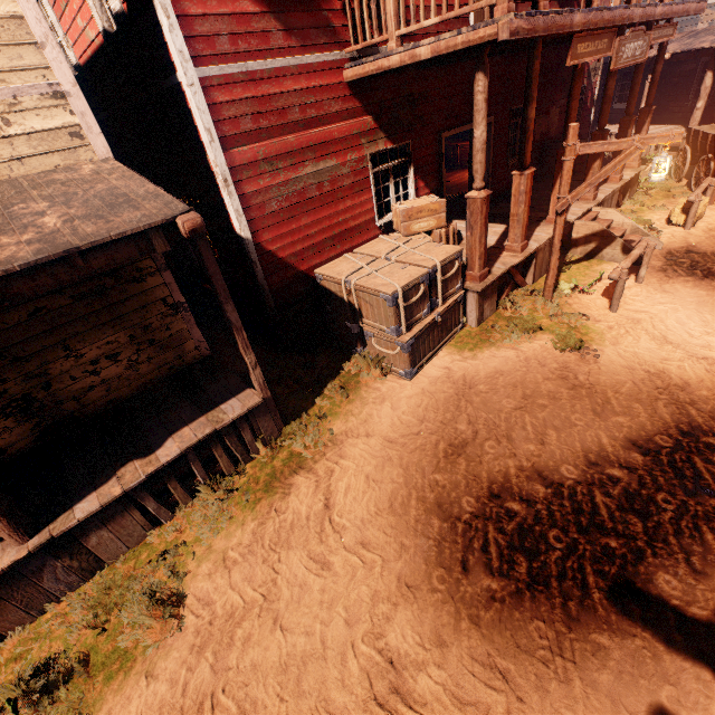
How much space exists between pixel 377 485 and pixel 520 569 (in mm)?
1919

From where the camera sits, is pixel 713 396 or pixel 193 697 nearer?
pixel 193 697

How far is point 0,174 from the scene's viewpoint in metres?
4.15

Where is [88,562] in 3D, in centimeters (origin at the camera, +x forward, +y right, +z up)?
(447, -336, -256)

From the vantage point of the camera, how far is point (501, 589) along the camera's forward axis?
147 inches

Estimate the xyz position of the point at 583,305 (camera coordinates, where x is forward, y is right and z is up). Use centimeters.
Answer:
(764, 484, 111)

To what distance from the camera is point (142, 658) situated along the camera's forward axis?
3.78 m

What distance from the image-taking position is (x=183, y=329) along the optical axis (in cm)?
616

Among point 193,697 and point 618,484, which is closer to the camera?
point 193,697

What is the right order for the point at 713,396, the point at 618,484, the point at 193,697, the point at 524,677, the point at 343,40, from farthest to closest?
the point at 343,40 > the point at 713,396 > the point at 618,484 > the point at 193,697 > the point at 524,677

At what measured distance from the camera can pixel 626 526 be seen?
4035 mm

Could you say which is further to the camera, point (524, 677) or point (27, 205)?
point (27, 205)

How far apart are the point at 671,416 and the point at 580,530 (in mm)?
2459

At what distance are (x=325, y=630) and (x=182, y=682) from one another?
1471 mm

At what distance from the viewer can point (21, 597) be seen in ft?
13.4

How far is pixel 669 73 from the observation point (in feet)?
52.1

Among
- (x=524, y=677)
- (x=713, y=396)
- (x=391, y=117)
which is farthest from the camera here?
(x=391, y=117)

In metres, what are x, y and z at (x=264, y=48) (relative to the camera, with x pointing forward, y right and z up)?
(5.65, -1.47, 4.88)

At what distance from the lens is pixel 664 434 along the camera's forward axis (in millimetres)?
4891

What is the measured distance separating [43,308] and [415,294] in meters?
5.42

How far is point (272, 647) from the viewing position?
3.65m

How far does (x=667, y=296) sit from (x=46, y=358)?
36.5 feet

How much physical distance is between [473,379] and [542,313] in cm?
266
